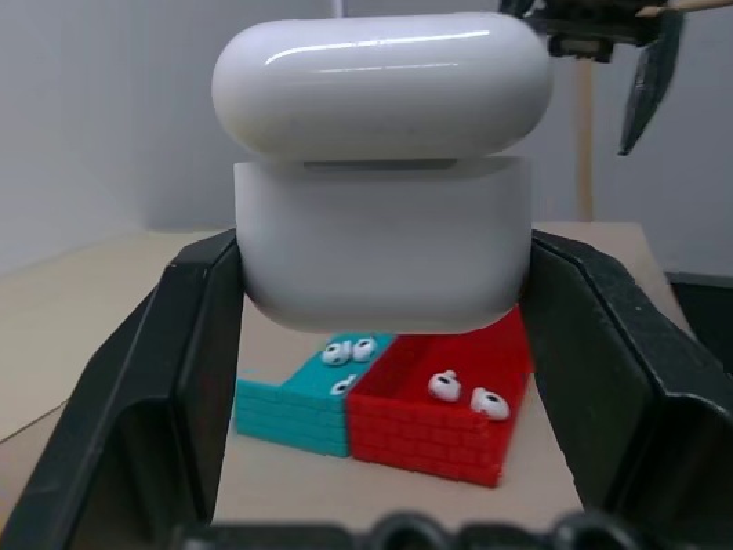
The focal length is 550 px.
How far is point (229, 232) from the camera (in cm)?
10.2
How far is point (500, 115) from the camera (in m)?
0.075
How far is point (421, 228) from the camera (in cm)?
8.6
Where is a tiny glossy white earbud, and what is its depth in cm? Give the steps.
Location: (486, 401)
Opposite edges: (472, 395), (509, 414)
Size in the image = √((509 − 472)² + (414 − 395)²) = 42 px
True size ≈ 2.1 cm
Depth = focal length × true size ÷ size in the image = 550 × 2.1 ÷ 42 = 27.5 cm
